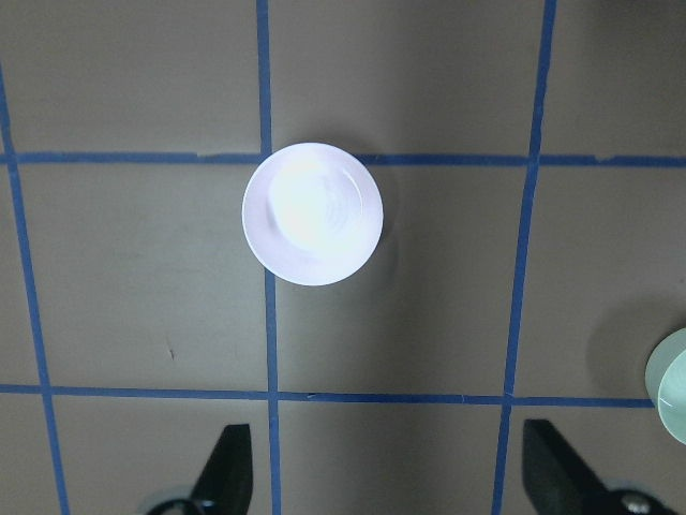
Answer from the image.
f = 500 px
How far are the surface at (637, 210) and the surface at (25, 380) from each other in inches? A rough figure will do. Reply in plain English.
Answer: 25 inches
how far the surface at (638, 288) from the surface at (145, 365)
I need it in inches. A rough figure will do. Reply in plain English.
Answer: About 19 inches apart.
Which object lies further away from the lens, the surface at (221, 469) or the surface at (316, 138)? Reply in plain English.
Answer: The surface at (316, 138), by depth.
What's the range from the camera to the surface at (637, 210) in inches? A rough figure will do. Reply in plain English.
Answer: Around 18 inches.
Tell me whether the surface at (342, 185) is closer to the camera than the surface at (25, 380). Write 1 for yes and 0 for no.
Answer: 1
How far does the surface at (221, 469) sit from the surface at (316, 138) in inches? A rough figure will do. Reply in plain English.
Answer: 14 inches
